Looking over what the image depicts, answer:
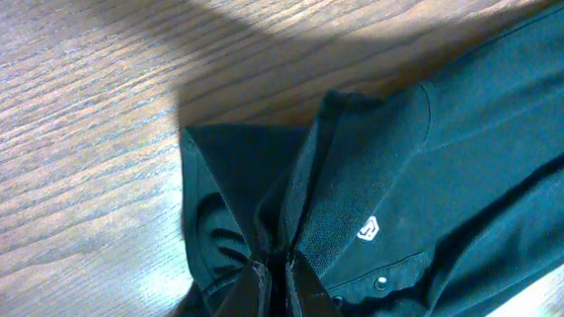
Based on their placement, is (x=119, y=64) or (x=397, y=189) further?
(x=397, y=189)

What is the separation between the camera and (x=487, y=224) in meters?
0.304

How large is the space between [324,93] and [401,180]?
104mm

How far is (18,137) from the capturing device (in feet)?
0.685

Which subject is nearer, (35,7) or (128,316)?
(35,7)

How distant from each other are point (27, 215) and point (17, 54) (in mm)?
108

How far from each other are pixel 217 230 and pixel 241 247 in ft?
0.073

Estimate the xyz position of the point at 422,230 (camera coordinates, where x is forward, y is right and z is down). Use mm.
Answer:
(298, 129, 66)

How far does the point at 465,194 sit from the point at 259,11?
0.247m

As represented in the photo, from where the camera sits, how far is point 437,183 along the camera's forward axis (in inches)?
11.53

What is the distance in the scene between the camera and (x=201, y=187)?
0.241 m

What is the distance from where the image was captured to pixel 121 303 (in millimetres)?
243

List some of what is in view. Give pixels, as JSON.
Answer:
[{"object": "chest logo", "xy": [368, 229]}]

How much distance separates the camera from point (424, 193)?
0.956ft

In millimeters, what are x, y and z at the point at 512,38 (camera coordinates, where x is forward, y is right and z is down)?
(278, 201, -105)

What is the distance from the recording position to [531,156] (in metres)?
0.314

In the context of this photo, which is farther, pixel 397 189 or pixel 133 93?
pixel 397 189

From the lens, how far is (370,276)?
28.8cm
